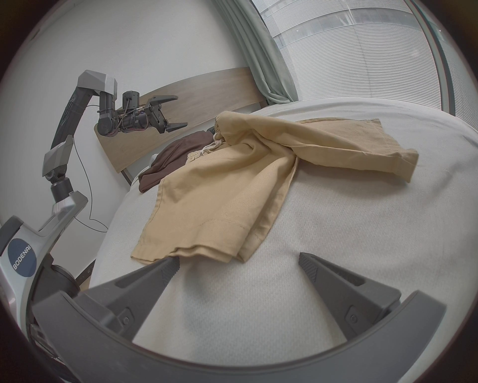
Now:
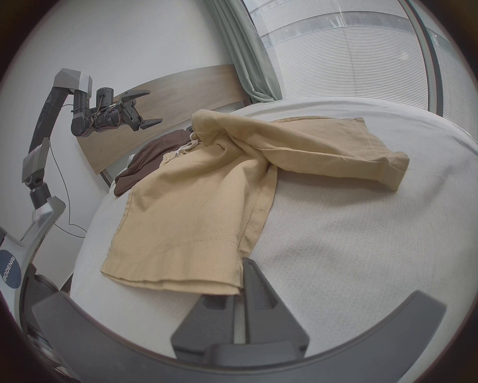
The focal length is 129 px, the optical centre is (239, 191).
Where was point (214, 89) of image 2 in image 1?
[231, 91]
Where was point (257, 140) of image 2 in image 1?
[287, 138]
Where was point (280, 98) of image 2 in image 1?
[296, 99]
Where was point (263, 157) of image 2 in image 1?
[292, 154]
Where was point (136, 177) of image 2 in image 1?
[161, 174]
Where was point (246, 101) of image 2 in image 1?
[262, 102]
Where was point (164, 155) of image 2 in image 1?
[189, 155]
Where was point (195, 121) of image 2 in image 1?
[221, 122]
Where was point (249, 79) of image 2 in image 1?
[264, 81]
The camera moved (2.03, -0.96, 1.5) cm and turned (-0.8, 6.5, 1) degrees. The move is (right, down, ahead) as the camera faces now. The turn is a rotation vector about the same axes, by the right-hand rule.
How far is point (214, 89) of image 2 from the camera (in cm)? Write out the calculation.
Match in image 1: (231, 91)
Lens distortion: too large to triangulate
Depth ≈ 92.2 cm
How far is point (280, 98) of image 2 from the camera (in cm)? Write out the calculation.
Match in image 1: (296, 99)
Lens distortion: too large to triangulate
Depth ≈ 102.4 cm
